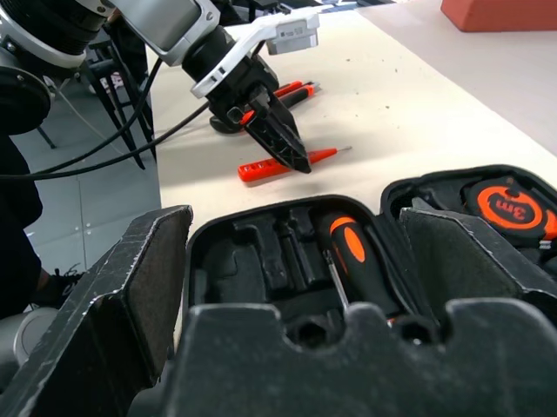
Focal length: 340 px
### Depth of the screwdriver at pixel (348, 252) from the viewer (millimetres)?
237

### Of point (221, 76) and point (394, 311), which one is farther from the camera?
point (221, 76)

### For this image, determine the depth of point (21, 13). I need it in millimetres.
238

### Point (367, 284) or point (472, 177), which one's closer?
point (367, 284)

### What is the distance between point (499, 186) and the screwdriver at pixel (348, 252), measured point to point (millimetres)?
140

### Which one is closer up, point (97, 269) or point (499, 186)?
point (97, 269)

